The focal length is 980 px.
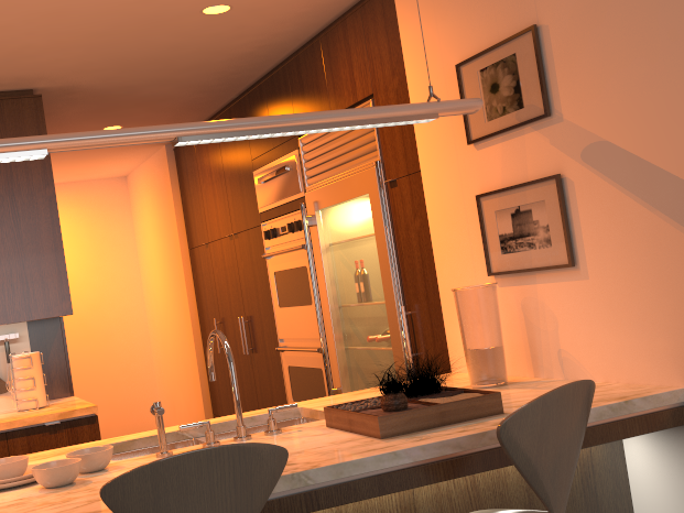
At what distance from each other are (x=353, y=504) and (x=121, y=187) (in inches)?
268

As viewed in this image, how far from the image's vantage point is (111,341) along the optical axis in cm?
889

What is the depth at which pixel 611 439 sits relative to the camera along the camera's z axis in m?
2.69

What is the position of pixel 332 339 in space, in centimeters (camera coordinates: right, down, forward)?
(-5, 44, 512)

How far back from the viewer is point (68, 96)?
17.7ft

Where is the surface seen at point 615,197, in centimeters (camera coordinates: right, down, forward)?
(81, -17, 297)

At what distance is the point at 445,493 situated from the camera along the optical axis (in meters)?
2.82

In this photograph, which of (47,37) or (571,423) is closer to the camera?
(571,423)

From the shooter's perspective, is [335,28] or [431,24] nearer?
[431,24]

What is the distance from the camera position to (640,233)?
9.49 feet

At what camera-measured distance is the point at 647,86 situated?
2793 mm

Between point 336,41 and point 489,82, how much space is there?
54.4 inches

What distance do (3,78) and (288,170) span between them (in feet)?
5.15

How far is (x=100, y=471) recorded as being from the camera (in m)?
2.72

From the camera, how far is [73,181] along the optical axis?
879 cm

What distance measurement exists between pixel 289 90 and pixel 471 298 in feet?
7.58

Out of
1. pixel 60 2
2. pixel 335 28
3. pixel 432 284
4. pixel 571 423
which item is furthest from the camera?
pixel 335 28

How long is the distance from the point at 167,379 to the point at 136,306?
33.5 inches

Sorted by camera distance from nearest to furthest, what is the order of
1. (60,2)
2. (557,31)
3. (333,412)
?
(333,412) → (557,31) → (60,2)

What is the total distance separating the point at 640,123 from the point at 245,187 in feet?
11.9

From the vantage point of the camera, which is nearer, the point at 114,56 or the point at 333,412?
the point at 333,412

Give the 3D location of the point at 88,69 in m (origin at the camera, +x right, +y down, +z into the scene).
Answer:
(-1.29, -0.95, 4.89)

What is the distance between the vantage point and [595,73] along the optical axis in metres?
2.98
